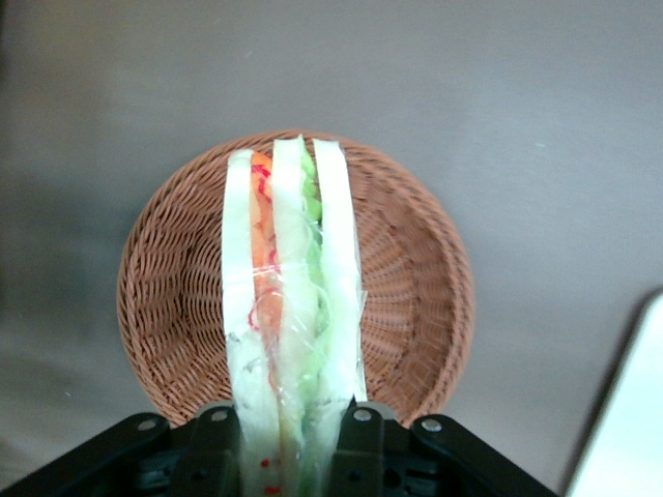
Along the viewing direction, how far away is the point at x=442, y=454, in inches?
3.9 in from the camera.
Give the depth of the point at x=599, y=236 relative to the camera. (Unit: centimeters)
Roughly 35.9 cm.
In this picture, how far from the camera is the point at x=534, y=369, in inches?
That's 15.1 in.
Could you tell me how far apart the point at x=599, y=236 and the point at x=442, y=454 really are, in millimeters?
The distance is about 343 mm.
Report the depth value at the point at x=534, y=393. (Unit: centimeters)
The camera is 38.7 cm from the point at x=534, y=393.
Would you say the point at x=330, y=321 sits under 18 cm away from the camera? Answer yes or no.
Yes.
